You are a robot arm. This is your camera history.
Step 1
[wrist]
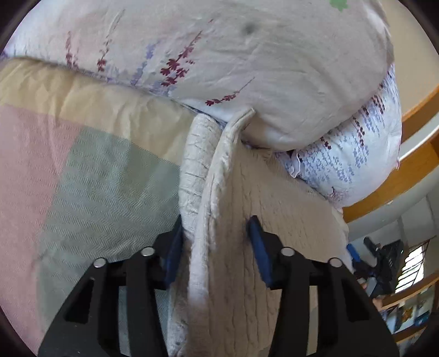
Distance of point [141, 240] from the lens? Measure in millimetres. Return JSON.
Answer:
{"result_mm": 88}
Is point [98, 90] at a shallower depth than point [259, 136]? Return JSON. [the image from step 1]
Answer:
{"result": true}
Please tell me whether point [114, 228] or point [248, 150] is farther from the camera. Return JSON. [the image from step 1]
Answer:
{"result": "point [248, 150]"}
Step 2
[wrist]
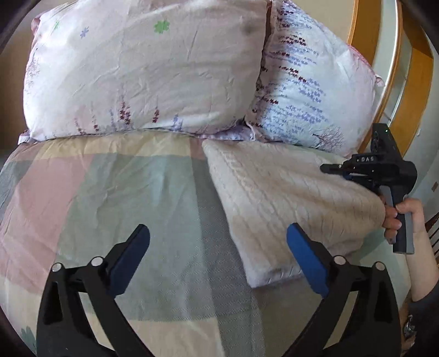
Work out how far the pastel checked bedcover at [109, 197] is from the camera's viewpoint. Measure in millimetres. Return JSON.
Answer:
{"result_mm": 174}
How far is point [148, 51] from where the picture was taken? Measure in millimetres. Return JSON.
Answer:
{"result_mm": 177}
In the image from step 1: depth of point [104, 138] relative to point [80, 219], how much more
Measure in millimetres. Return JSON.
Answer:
{"result_mm": 29}
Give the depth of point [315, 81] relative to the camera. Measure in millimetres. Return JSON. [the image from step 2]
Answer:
{"result_mm": 293}
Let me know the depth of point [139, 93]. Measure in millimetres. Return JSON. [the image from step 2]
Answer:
{"result_mm": 221}
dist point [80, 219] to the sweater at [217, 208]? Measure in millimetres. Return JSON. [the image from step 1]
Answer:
{"result_mm": 80}
